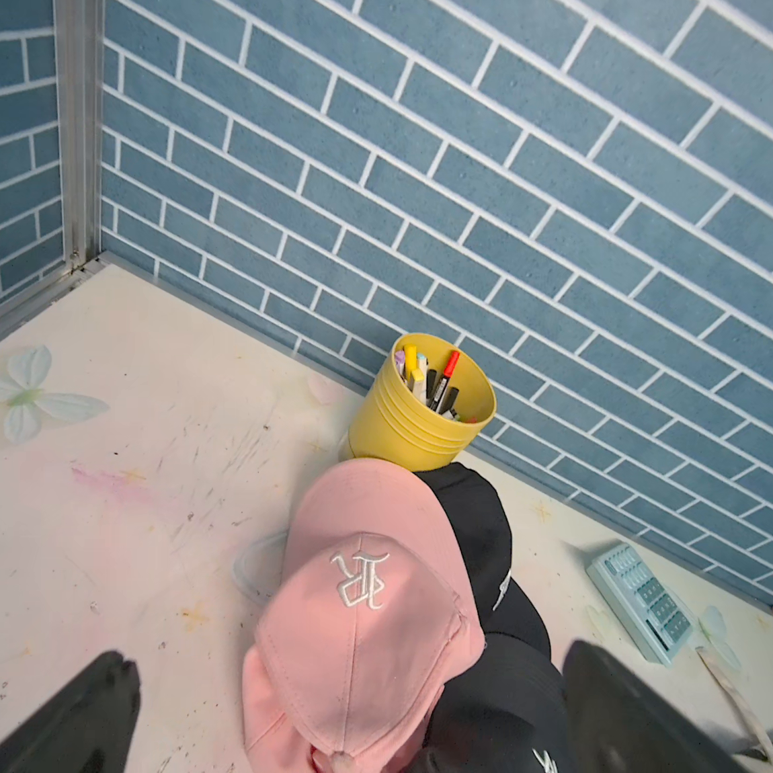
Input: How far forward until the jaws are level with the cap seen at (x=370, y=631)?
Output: 14.3 centimeters.
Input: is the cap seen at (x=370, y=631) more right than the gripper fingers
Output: Yep.
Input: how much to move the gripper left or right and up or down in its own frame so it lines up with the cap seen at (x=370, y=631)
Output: Right by 1.5 centimeters, then down by 18.0 centimeters.
